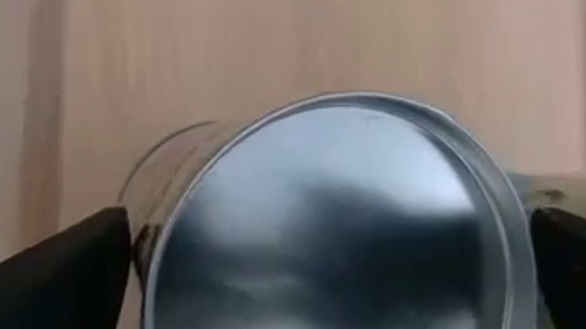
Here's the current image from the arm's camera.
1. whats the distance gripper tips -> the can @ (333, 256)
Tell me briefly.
0.01 m, roughly.
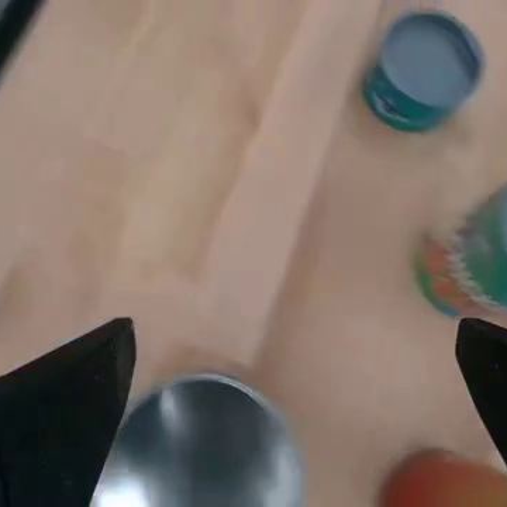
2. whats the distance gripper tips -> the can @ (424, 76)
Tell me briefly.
0.21 m, roughly.
